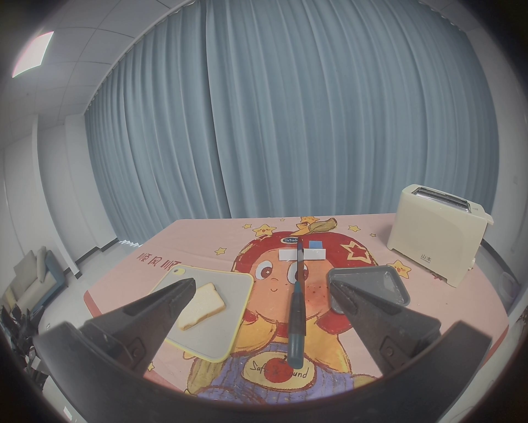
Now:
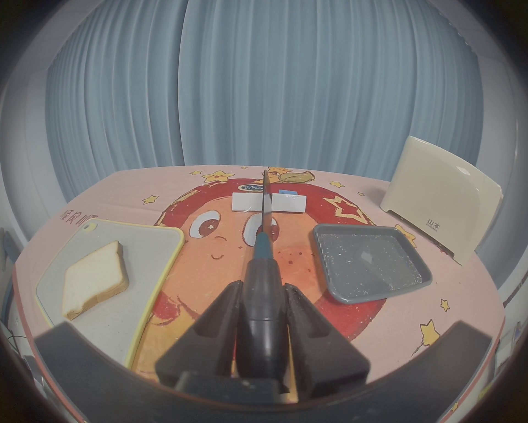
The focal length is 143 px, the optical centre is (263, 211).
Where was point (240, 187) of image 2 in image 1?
[282, 240]
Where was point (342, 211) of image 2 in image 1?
[353, 255]
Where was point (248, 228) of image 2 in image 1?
[290, 272]
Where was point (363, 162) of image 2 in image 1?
[388, 187]
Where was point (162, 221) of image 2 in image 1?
[236, 268]
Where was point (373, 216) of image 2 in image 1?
[377, 256]
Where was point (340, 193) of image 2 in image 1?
[355, 237]
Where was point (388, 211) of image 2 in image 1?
[392, 250]
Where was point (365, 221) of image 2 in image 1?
[370, 261]
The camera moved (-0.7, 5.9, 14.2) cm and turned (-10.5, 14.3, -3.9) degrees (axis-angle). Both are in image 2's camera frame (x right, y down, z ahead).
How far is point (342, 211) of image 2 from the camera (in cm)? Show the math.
Match in image 1: (353, 255)
Lens distortion: too large to triangulate
Depth ≈ 23.4 cm
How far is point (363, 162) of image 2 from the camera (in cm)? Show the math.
Match in image 1: (388, 187)
Lens distortion: too large to triangulate
Depth ≈ 86.5 cm
